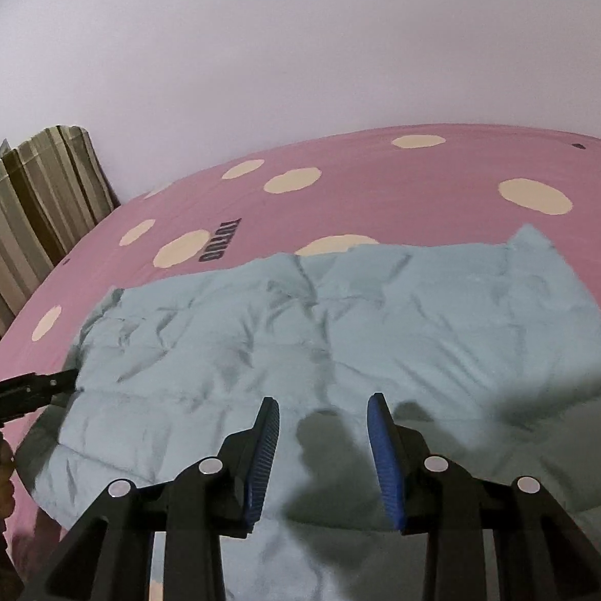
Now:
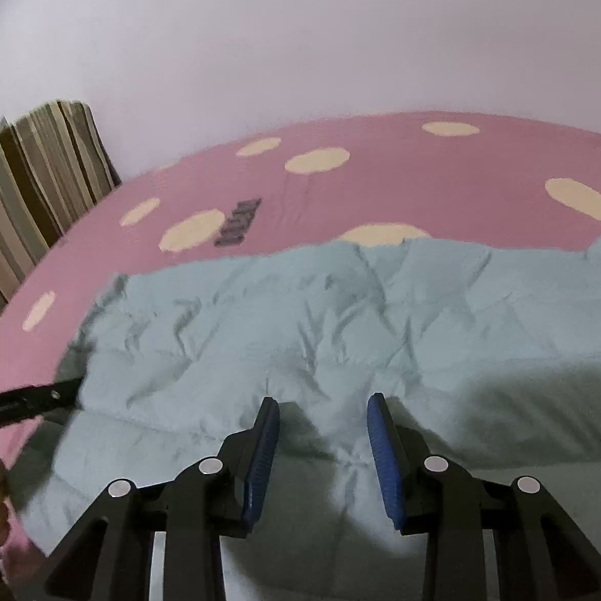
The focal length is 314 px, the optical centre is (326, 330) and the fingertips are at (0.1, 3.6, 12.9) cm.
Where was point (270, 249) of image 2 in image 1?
[241, 262]
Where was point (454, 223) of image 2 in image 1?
[402, 229]
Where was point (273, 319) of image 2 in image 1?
[226, 316]
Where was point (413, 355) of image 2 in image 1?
[327, 337]
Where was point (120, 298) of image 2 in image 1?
[116, 307]
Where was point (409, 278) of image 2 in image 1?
[335, 279]
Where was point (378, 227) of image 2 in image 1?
[334, 238]
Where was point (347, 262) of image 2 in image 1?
[286, 269]
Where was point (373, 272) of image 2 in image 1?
[305, 276]
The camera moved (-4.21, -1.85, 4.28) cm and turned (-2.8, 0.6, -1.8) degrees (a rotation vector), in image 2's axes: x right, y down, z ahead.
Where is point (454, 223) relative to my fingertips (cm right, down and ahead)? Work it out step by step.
In image 1: (402, 229)
Lens distortion: too large to triangulate
Estimated depth ≈ 28.4 cm
Right of the camera ≈ 12.9 cm
Down from the camera ≈ -10.8 cm
From the fingertips = (right, down, depth) − fingertips = (12.9, -10.8, 28.4) − (0.1, 3.6, 12.9) = (12.8, -14.4, 15.5) cm
If I closed now, would that point be between the fingertips? no
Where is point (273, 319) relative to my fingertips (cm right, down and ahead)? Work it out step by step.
In image 1: (226, 316)
Lens distortion: too large to triangulate
Estimated depth ≈ 17.3 cm
Right of the camera = (x − centre x) × depth / focal length = (273 − 326) × 17.3 / 314 = -2.9 cm
Down from the camera = (y − centre y) × depth / focal length = (319 − 330) × 17.3 / 314 = -0.6 cm
From the fingertips = (right, down, depth) − fingertips = (-2.9, -0.6, 17.3) − (0.1, 3.6, 12.9) = (-3.0, -4.2, 4.4) cm
If I closed now, would that point be between the fingertips? no
